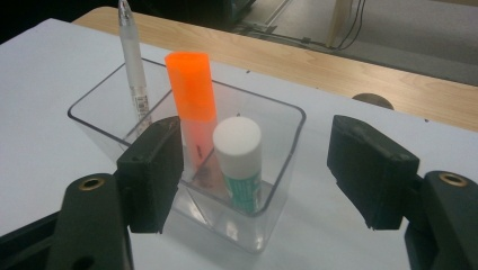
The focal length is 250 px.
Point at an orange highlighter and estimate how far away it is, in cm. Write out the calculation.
Location: (193, 92)
Opposite edges: (177, 112), (215, 104)
Apparent size = √((215 - 177)² + (112 - 104)²) = 39 px
Real size ≈ 2.4 cm
Distance = focal length · real size / apparent size = 250 · 2.4 / 39 = 15.4 cm
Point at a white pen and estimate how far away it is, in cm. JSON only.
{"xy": [134, 62], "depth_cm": 16.4}
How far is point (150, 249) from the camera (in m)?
0.190
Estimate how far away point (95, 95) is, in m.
0.155
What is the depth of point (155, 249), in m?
0.190
